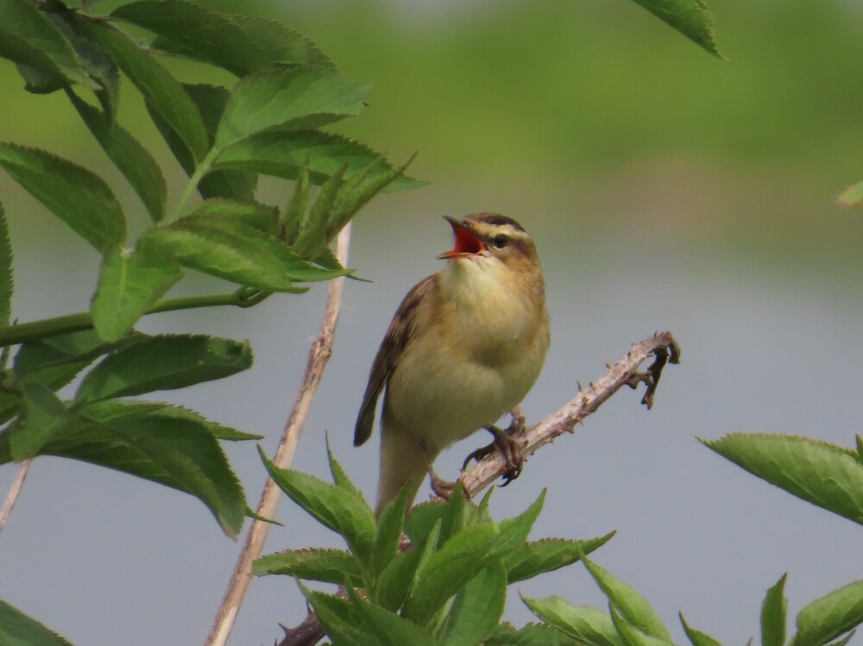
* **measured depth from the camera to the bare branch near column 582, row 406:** 65.9 cm
